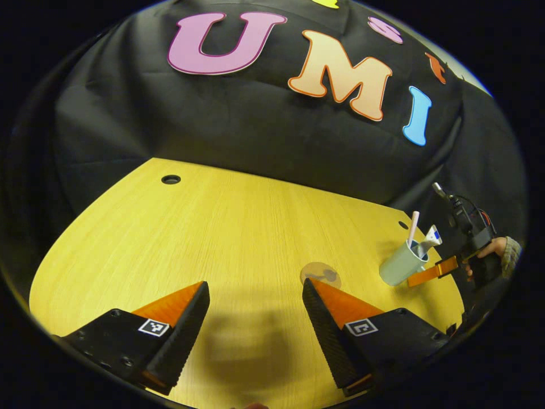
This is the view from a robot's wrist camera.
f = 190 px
Input: camera to the point at (275, 234) distance pls
(in centimetres)
Output: 38.4 cm.
Input: camera to the point at (330, 144) distance pls
(in centimetres)
Output: 51.6 cm.
Input: camera to the point at (239, 196) distance pls
(in centimetres)
Output: 47.1 cm.
